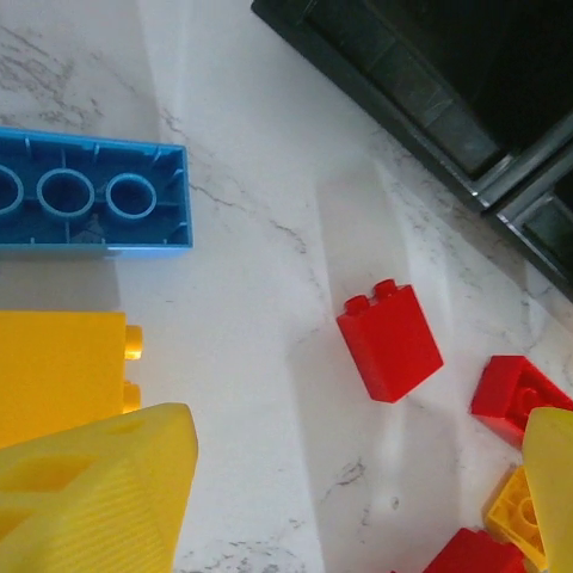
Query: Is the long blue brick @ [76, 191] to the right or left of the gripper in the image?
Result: Left
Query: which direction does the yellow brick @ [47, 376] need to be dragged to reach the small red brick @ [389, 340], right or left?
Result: Right
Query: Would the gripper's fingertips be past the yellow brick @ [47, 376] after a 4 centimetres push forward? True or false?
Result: True
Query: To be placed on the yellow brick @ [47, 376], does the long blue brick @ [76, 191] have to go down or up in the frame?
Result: Down
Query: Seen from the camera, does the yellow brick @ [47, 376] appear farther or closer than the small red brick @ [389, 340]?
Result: Closer
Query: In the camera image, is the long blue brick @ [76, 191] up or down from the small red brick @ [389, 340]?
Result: Up
